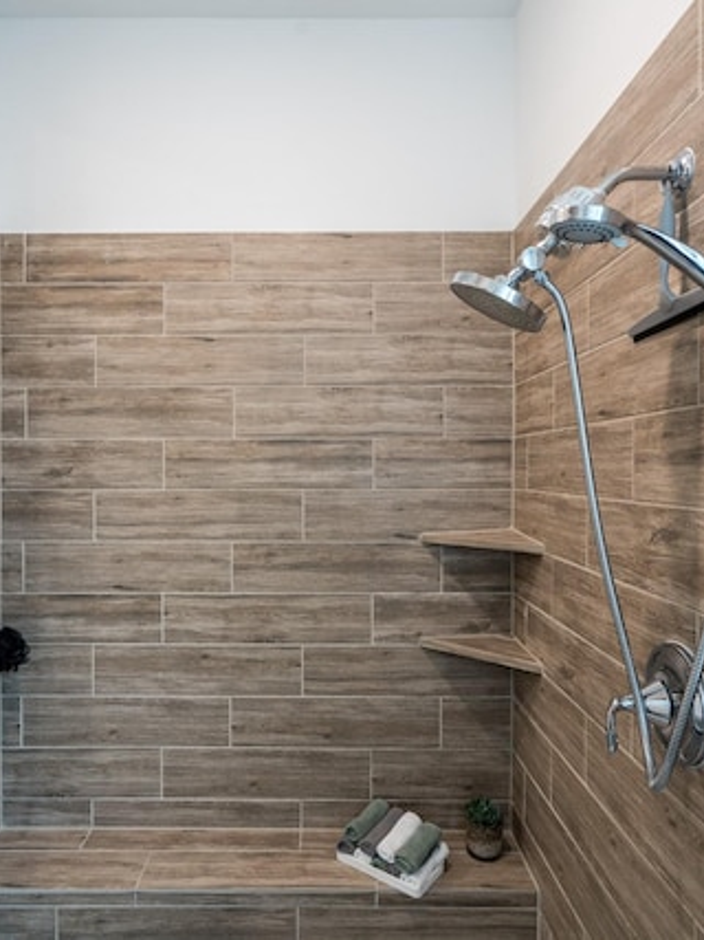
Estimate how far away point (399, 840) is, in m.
1.598
